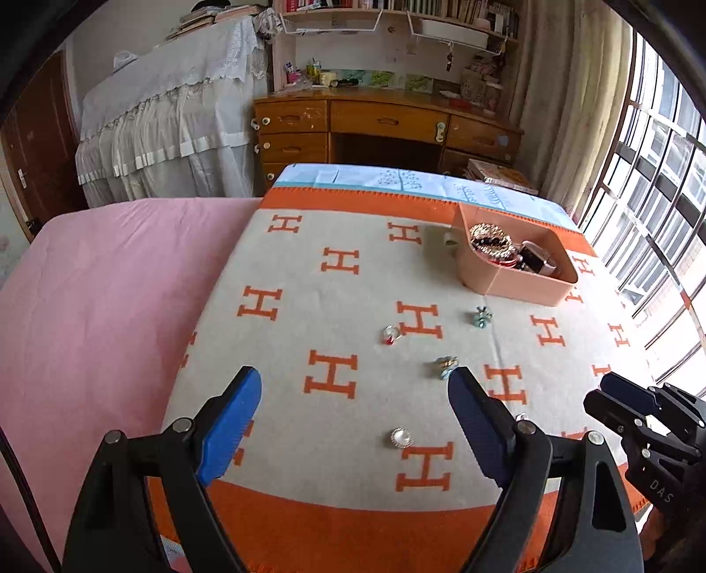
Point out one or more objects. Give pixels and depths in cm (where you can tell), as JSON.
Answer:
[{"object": "round brooch", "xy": [400, 437], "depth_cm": 20.0}, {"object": "pink sheet", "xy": [110, 287]}, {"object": "red-stone ring", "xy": [391, 335]}]

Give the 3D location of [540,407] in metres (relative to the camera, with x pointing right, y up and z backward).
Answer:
(0.192, -0.111, -0.210)

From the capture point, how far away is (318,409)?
217 mm

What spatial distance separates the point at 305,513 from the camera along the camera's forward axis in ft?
0.52

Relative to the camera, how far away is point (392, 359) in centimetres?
25.0

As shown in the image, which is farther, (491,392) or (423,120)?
(423,120)

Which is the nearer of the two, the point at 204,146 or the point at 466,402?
the point at 466,402

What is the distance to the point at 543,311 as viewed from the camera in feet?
0.95

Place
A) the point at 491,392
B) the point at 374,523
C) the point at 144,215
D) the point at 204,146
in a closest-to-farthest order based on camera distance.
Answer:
the point at 374,523 < the point at 491,392 < the point at 144,215 < the point at 204,146

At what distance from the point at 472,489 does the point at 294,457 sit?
15.2 centimetres

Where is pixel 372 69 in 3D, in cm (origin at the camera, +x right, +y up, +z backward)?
(11.8, 128.9, -111.5)

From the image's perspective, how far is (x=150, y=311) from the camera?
16.53 inches

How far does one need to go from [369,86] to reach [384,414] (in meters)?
1.64

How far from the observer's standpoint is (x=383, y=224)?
1.261 feet

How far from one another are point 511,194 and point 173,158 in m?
1.42

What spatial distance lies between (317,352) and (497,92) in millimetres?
1385

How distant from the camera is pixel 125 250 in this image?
21.01 inches

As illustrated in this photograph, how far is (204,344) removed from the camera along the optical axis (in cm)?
25.2
